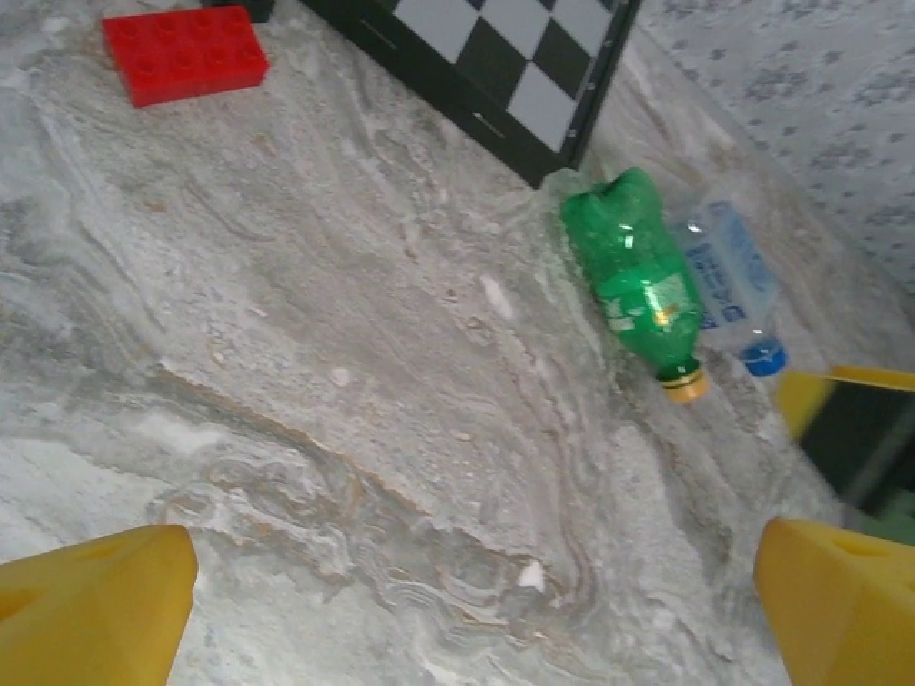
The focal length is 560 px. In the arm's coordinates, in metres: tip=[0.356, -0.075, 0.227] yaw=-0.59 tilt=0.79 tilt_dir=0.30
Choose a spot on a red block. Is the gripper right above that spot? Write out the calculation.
Red block: at (186, 55)
Where the gripper would land: (238, 466)
Gap right in the image ≈ -0.037 m
Gap up in the image ≈ 0.188 m
Image right, in the arm's axes = (cos(yaw), sin(yaw)) = (cos(-0.59), sin(-0.59)) = (0.831, -0.556)
Image up, in the arm's axes = (-sin(yaw), cos(yaw)) = (0.556, 0.831)
Move = gap right * image right + gap up * image up = -0.037 * (0.831, -0.556) + 0.188 * (0.556, 0.831) = (0.074, 0.177) m
Target = tip + move = (0.356, -0.075) + (0.074, 0.177) = (0.430, 0.102) m
Distance to move = sqrt(0.074^2 + 0.177^2) = 0.192 m
Lined up (within 0.02 m)? 0.192 >= 0.02, so no
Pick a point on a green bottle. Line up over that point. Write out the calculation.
Green bottle: at (636, 279)
Where the gripper would land: (238, 466)
Gap right in the image ≈ 0.223 m
Gap up in the image ≈ 0.111 m
Image right, in the arm's axes = (cos(yaw), sin(yaw)) = (cos(-0.59), sin(-0.59)) = (0.831, -0.556)
Image up, in the arm's axes = (-sin(yaw), cos(yaw)) = (0.556, 0.831)
Move = gap right * image right + gap up * image up = 0.223 * (0.831, -0.556) + 0.111 * (0.556, 0.831) = (0.247, -0.032) m
Target = tip + move = (0.356, -0.075) + (0.247, -0.032) = (0.603, -0.107) m
Distance to move = sqrt(0.247^2 + (-0.032)^2) = 0.249 m
Lined up before moving (within 0.02 m)? 0.249 >= 0.02, so no
